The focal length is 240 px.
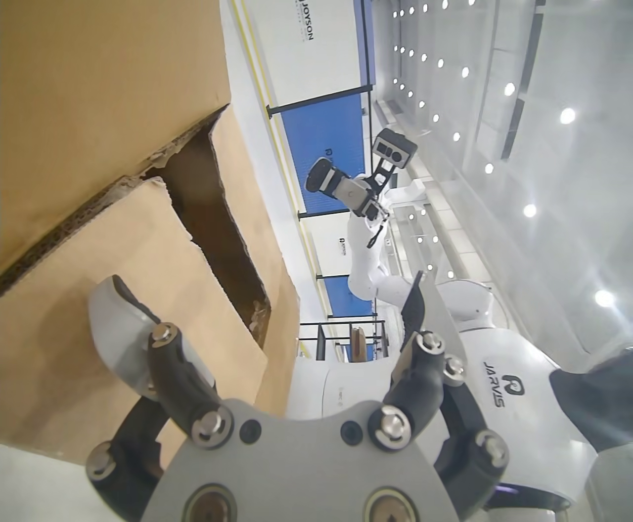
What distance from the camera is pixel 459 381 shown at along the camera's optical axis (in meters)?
0.074

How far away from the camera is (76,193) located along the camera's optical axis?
9.6cm

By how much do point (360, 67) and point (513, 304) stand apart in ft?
15.811

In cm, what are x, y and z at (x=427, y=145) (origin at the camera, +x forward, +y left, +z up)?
(553.9, -299.7, 287.0)

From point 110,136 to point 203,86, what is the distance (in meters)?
0.119

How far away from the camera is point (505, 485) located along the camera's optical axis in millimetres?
295

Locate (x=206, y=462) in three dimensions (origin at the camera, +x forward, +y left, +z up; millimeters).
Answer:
(52, 22, -45)

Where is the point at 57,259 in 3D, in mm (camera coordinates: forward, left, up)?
(84, 93, 2)

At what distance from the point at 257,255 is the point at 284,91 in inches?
114.00

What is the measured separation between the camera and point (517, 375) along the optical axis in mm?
355

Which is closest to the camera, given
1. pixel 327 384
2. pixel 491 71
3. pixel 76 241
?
pixel 76 241

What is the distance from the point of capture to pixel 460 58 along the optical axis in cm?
425.2

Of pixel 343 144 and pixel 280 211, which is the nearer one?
pixel 343 144

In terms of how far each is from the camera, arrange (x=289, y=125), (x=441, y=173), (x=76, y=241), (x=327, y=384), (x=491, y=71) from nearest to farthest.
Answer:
(x=76, y=241) → (x=327, y=384) → (x=289, y=125) → (x=491, y=71) → (x=441, y=173)

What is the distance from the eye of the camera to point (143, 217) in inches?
5.04

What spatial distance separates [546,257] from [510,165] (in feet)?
5.494

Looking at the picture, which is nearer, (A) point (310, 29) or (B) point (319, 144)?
(A) point (310, 29)

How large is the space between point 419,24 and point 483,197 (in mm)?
3813

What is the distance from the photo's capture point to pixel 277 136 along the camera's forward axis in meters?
2.880

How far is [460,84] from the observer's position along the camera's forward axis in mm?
4468

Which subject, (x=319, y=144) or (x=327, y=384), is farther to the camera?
(x=319, y=144)

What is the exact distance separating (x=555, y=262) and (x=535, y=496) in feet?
15.821

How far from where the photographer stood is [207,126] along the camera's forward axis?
0.210 meters
